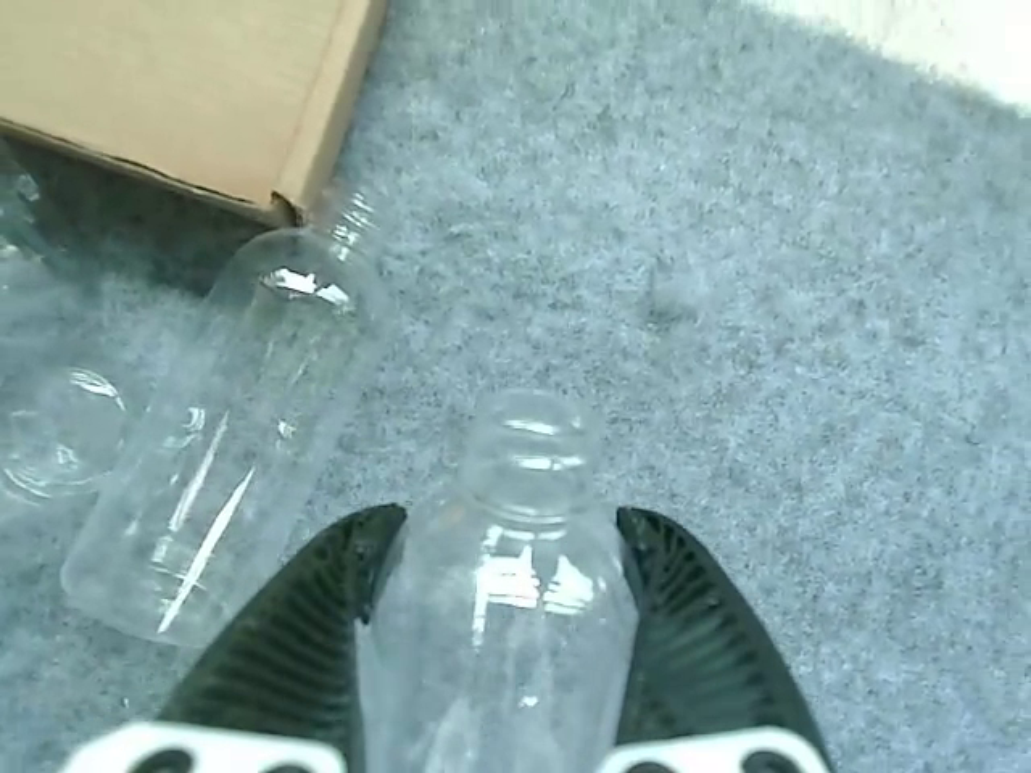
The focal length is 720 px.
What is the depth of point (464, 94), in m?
0.200
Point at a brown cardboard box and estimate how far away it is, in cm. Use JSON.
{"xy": [219, 100], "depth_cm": 18.7}
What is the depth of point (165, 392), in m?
0.187
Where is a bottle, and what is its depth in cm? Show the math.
Position in the image: (187, 530)
Edge pixels: (134, 635), (359, 197)
Span in the image = sqrt((359 - 134)**2 + (635 - 197)**2) = 492 px
Actual span ~ 12.8 cm
Distance = focal length * actual span / span in the image = 720 * 12.8 / 492 = 18.7 cm
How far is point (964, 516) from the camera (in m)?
0.234
